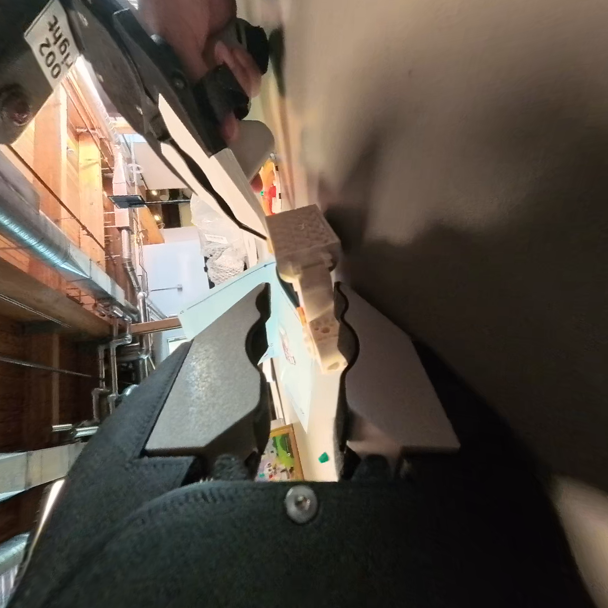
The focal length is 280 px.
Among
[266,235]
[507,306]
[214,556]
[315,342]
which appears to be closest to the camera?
[214,556]

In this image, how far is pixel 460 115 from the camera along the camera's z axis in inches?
2.78

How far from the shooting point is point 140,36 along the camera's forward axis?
0.149 metres

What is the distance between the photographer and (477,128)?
6.7 centimetres

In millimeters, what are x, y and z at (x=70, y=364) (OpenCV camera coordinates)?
(-3591, 939, 4278)

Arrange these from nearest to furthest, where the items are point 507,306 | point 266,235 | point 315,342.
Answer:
point 507,306 → point 315,342 → point 266,235

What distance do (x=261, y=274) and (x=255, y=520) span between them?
0.241 metres

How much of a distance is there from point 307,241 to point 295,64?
0.122m

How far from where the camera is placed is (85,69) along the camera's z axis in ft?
16.592

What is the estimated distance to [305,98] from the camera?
0.169 m

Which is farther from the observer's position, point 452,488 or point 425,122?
point 425,122

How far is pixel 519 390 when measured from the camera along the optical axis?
0.065 meters

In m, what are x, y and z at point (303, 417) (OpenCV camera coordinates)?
(0.000, 0.135, 0.325)

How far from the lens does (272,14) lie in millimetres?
203

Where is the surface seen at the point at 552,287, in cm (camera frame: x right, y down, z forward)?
(5.0, -0.3, 5.6)

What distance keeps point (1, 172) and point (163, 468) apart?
3796mm

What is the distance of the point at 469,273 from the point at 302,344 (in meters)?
0.201

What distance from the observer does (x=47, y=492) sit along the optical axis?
1.557ft

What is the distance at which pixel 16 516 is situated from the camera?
9.552ft

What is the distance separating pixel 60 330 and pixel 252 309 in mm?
5069

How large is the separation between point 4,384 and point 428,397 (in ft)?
15.402

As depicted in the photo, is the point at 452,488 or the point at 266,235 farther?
the point at 266,235
